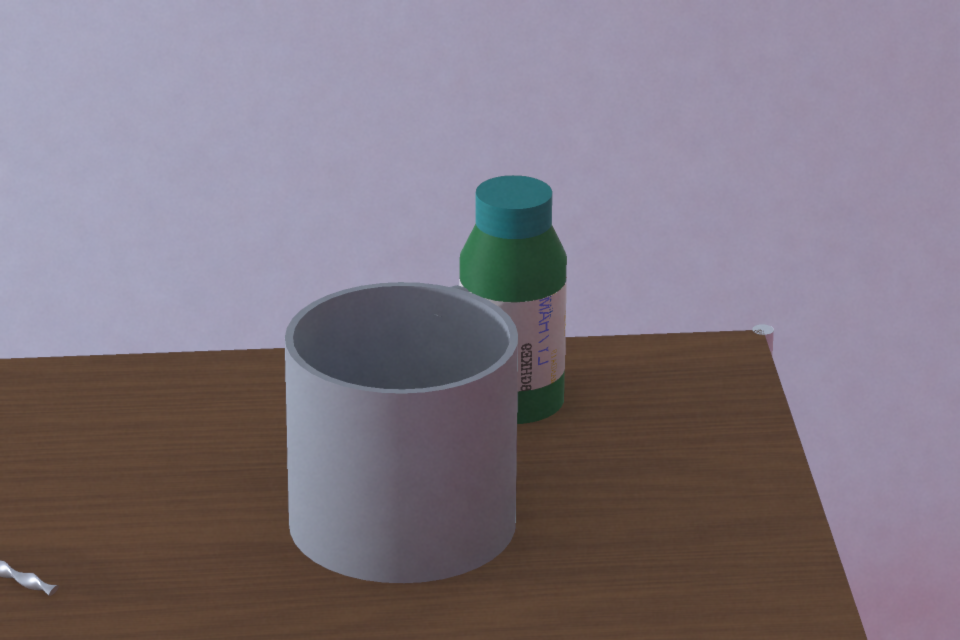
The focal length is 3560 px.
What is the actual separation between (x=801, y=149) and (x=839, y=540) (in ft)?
0.938

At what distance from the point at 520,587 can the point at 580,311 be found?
886 millimetres

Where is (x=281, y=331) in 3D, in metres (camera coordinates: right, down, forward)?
(-0.120, 0.007, 2.155)

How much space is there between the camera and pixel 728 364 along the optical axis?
1460mm

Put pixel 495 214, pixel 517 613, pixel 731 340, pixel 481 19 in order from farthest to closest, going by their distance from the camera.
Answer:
1. pixel 481 19
2. pixel 731 340
3. pixel 495 214
4. pixel 517 613

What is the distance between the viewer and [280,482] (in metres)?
1.375

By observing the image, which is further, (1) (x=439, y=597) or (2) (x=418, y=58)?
(2) (x=418, y=58)

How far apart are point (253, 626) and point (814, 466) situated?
103.1cm

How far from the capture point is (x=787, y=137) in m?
2.158

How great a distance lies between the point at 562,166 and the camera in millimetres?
2138

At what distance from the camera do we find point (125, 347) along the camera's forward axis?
2140mm

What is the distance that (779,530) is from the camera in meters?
1.346

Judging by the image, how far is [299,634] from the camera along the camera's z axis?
1.281 metres

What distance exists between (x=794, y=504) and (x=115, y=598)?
0.263 meters

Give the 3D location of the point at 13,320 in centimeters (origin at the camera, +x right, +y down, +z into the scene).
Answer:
(-27.7, 0.0, 211.8)

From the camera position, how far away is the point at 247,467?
1384mm
